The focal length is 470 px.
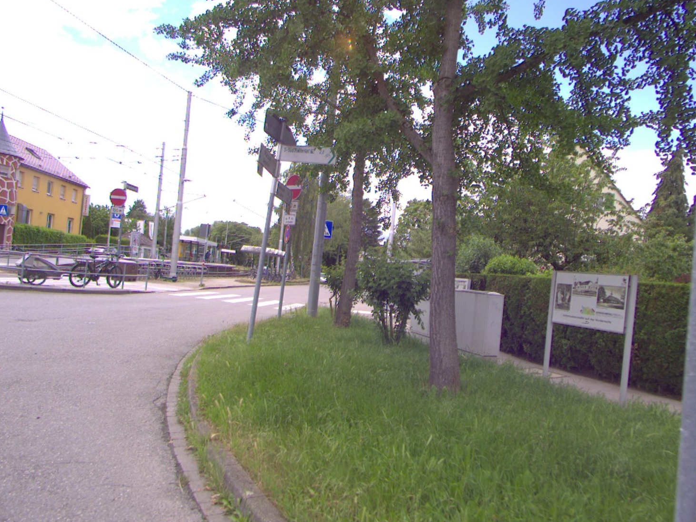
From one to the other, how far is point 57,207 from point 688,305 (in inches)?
2375

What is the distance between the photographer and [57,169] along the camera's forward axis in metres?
57.2

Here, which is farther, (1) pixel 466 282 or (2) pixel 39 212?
(2) pixel 39 212

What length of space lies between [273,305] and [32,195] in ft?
139

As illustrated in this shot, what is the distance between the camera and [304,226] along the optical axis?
53024 millimetres

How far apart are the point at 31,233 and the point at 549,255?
151 feet

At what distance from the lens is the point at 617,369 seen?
28.6 ft

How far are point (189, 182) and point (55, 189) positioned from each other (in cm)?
3757

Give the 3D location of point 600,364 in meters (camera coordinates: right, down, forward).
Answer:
(5.08, 2.00, 9.04)

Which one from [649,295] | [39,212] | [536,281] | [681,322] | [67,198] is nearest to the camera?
[681,322]

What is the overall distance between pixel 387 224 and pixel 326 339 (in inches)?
222

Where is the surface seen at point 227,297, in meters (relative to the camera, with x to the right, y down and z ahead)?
(-5.13, 1.52, 20.67)

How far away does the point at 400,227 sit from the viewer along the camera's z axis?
64858 mm

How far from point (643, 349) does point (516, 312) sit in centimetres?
314

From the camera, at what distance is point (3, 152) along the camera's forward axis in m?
41.9

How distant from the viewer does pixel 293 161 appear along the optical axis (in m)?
7.35

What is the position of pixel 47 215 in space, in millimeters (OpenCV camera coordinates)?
(-31746, -4579, 52886)

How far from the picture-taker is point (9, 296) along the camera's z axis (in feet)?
41.0

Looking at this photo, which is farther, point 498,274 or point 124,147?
point 124,147

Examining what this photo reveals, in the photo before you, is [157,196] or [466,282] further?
[157,196]

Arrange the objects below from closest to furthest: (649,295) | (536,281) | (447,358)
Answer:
(447,358) → (649,295) → (536,281)

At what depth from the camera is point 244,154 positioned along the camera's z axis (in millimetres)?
10844

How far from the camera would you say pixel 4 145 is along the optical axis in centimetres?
4232
